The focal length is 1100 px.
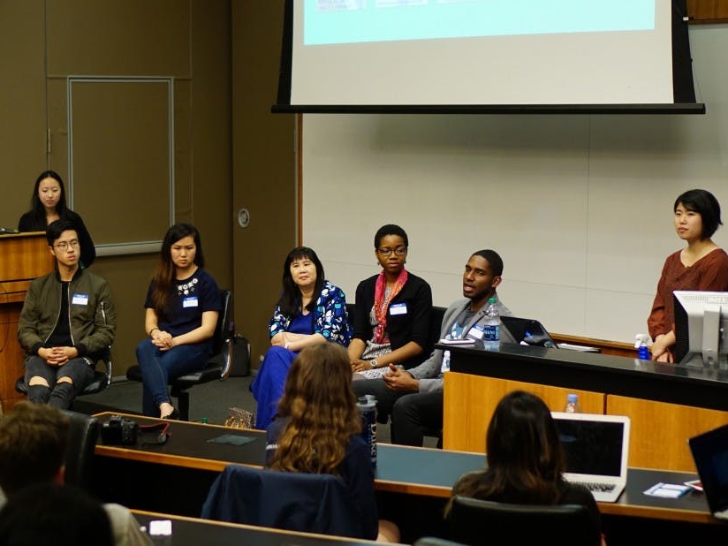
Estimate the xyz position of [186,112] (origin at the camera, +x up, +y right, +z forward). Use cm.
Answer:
(120, -132, 822)

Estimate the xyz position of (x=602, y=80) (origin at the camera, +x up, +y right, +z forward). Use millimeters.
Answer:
(1039, 1288, 5925)

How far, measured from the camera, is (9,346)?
655 cm

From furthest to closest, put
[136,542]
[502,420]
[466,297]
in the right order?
[466,297]
[502,420]
[136,542]

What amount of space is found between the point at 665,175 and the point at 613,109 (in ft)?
1.70

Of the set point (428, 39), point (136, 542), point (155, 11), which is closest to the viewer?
point (136, 542)

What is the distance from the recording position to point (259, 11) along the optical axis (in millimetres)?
8133

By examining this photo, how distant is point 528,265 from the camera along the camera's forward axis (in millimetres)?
6647

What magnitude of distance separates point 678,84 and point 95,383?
356 cm

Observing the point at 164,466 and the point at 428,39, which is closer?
the point at 164,466

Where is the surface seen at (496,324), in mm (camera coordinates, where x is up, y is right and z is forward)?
(-251, 645, 5322)

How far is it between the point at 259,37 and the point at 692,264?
4124mm

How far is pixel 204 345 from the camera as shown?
245 inches

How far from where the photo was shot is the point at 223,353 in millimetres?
6379

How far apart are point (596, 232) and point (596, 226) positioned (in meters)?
0.04

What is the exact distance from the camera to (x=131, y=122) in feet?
26.0

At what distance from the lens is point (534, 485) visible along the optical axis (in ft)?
9.50

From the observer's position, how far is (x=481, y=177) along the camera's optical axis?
270 inches

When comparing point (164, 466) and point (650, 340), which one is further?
point (650, 340)

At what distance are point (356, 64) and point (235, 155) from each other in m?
1.70

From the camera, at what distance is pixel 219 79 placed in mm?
8363

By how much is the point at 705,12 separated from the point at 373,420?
10.6 ft

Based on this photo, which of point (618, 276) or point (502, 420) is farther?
point (618, 276)
